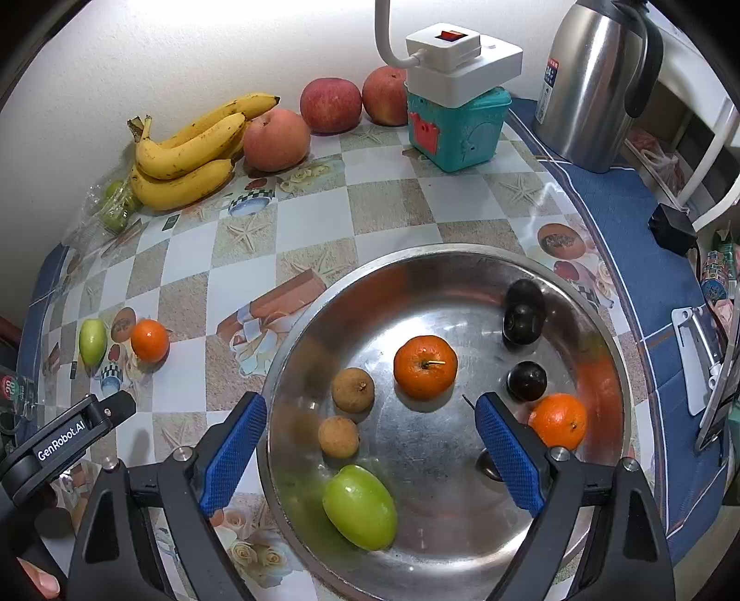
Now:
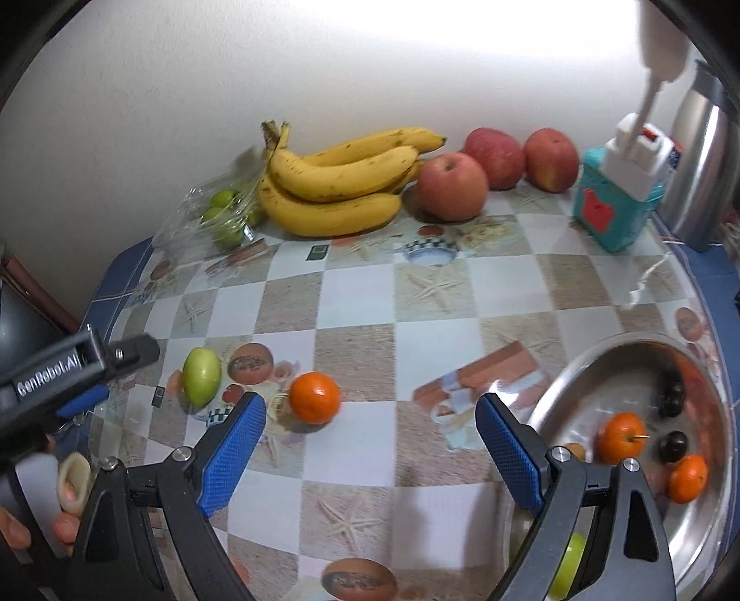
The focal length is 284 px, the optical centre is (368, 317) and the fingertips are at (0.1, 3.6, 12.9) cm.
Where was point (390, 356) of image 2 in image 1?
[204, 298]
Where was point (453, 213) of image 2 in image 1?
[270, 164]
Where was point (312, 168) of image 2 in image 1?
[163, 151]
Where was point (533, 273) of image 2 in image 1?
[341, 204]
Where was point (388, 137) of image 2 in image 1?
[225, 109]
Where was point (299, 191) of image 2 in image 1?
[153, 174]
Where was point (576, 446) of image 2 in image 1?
[356, 370]
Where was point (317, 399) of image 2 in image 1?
[145, 340]
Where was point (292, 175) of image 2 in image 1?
[148, 161]
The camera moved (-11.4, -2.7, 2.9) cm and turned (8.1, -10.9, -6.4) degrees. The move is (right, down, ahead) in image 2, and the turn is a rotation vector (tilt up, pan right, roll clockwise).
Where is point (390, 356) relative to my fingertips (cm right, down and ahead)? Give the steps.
Match in image 1: (204, 298)
Lens distortion: too large to triangulate
Estimated depth ≈ 21.2 cm
Right of the camera = (x - centre x) × depth / focal length = (390 - 368) × 21.2 / 284 = 1.6 cm
Down from the camera = (y - centre y) × depth / focal length = (356 - 317) × 21.2 / 284 = 2.9 cm
Offset = (right, down, depth) - fingertips = (1.6, 2.9, 21.2) - (0.1, 3.6, 12.9) = (1.5, -0.7, 8.3) cm
If I closed now, would that point be between the fingertips? no
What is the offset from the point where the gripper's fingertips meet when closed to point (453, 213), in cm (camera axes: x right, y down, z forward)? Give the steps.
Match in image 1: (270, 164)
Lens distortion: too large to triangulate
Estimated depth ≈ 25.2 cm
Right of the camera ≈ 8.1 cm
Down from the camera ≈ -10.0 cm
Offset = (right, down, depth) - fingertips = (8.1, -10.0, 25.2) - (0.1, 3.6, 12.9) = (8.0, -13.6, 12.3) cm
If I closed now, would that point be between the fingertips? no
